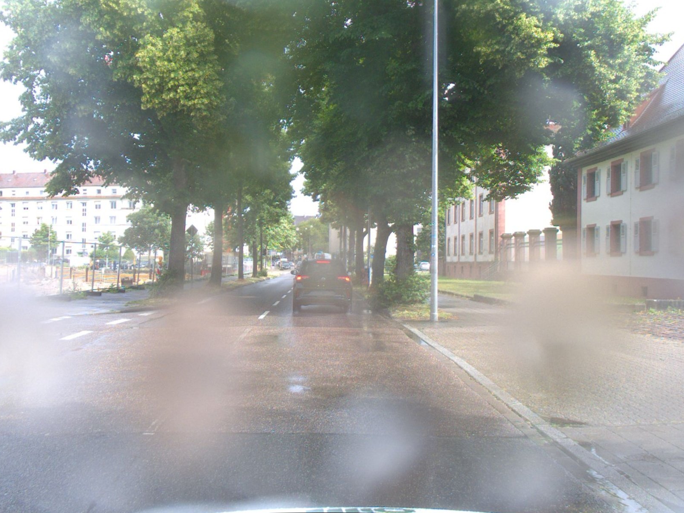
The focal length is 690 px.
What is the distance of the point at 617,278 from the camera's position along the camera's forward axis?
3513cm

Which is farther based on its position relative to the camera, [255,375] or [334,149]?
[334,149]

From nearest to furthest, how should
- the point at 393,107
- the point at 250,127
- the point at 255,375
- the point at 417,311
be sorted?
the point at 255,375, the point at 417,311, the point at 393,107, the point at 250,127

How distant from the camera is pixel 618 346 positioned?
453 inches

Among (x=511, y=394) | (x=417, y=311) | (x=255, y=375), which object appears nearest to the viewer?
(x=511, y=394)

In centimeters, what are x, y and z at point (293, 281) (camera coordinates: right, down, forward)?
(-137, 66, 1960)

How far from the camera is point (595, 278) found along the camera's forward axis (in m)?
37.8

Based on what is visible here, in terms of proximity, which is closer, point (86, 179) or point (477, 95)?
point (477, 95)

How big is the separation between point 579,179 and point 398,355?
32965 mm

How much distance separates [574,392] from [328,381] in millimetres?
2836

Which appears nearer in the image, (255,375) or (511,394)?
(511,394)

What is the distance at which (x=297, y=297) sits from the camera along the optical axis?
1966cm

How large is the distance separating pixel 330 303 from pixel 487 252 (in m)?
43.6

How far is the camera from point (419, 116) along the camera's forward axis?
2173 cm

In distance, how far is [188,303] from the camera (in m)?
25.5

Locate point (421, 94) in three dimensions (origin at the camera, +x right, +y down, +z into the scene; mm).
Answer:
(2344, -4555, 20386)

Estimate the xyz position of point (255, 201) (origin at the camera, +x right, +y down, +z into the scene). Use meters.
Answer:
(-7.81, -4.66, 61.85)

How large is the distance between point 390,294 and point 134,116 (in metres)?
10.6

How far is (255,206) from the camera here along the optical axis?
61.7m

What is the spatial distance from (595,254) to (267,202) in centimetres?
3516

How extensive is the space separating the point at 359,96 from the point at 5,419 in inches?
702

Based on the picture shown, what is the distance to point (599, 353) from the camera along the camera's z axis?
10.4 m

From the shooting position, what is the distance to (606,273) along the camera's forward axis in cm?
3657
